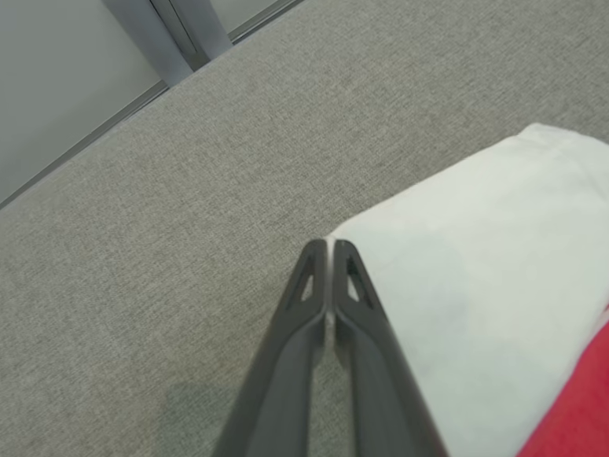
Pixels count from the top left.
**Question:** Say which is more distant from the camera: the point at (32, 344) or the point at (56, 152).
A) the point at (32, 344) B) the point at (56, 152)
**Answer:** B

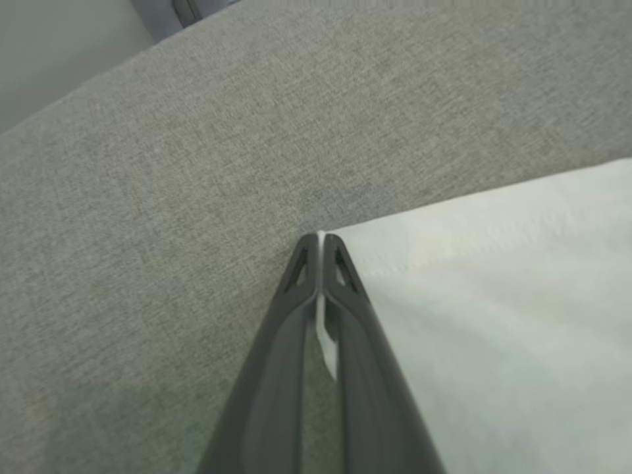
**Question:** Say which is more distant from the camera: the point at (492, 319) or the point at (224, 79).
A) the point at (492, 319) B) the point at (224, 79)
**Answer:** B

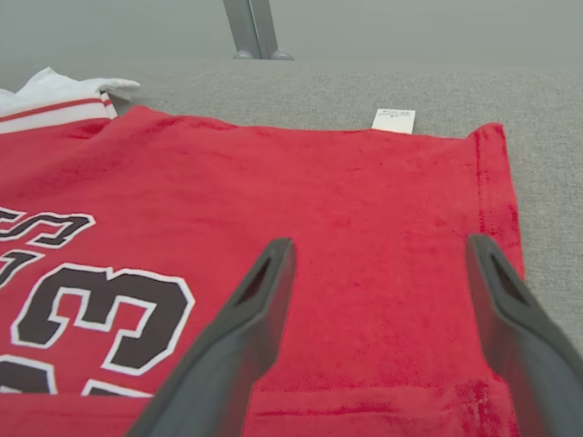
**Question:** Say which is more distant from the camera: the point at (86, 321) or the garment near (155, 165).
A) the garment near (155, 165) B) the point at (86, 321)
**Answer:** A

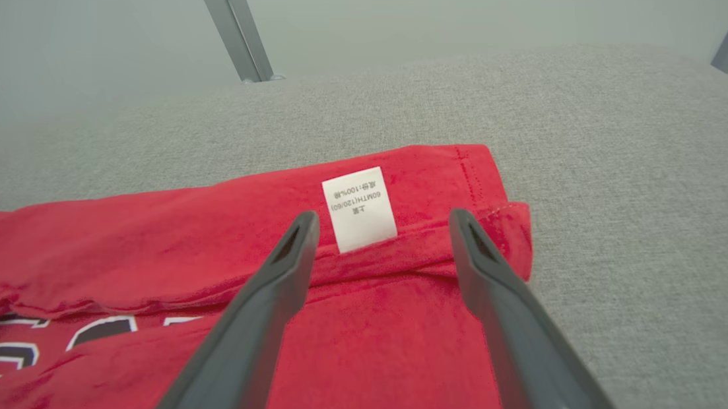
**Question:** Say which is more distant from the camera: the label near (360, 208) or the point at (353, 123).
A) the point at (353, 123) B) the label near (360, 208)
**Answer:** A

